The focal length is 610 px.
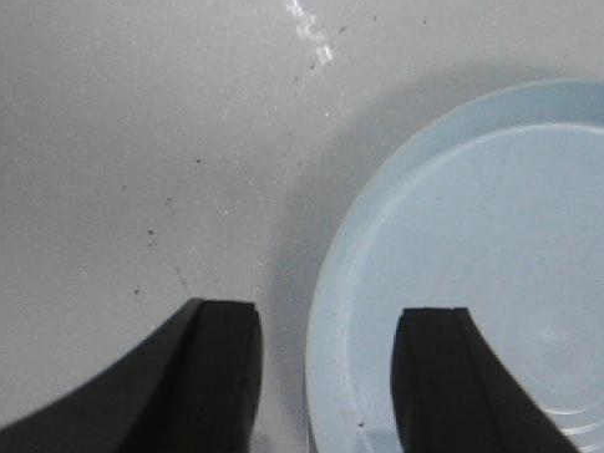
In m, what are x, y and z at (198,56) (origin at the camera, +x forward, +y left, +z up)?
(0.217, 0.036, 0.060)

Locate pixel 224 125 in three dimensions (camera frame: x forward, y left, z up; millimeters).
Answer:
(216, 27, 36)

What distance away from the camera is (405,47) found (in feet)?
0.718

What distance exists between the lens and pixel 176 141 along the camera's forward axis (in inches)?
8.49

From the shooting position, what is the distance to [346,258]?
21.5 cm

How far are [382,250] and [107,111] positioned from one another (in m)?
0.107

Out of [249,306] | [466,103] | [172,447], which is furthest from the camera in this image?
[466,103]

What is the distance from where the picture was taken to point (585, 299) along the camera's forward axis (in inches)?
8.52

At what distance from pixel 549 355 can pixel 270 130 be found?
0.128 metres

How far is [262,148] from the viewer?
216 mm

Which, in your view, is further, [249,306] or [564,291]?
[564,291]

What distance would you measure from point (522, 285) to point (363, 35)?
0.351ft

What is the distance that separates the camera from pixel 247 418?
93mm

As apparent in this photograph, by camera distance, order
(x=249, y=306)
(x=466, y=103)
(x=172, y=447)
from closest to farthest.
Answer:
(x=172, y=447) < (x=249, y=306) < (x=466, y=103)

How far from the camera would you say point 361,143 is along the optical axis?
0.712 ft

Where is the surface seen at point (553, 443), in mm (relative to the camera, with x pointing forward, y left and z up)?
(79, -33, -28)

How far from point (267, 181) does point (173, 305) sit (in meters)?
0.053

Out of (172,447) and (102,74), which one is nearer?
(172,447)

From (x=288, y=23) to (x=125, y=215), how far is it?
0.292 ft

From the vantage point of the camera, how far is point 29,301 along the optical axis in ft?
0.696

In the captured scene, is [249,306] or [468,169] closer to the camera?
[249,306]

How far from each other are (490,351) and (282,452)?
0.130 m

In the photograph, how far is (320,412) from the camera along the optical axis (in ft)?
0.699
